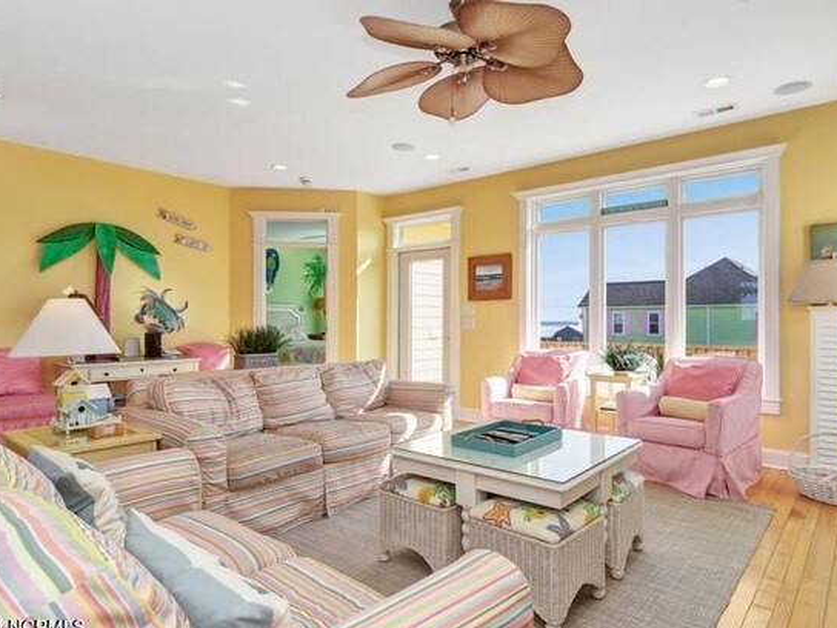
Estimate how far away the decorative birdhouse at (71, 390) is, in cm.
231.6
